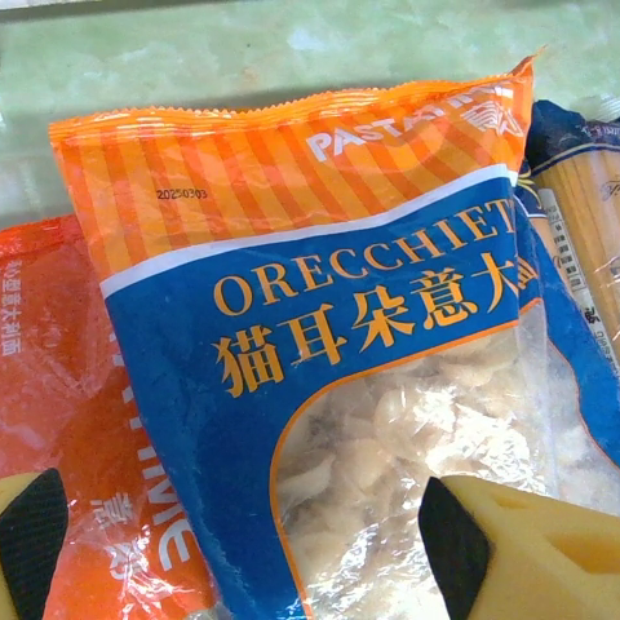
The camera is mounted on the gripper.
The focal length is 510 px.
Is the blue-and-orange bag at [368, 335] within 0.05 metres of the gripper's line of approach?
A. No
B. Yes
B.

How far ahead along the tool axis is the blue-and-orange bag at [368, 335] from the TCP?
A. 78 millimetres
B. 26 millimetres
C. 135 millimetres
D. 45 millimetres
D.

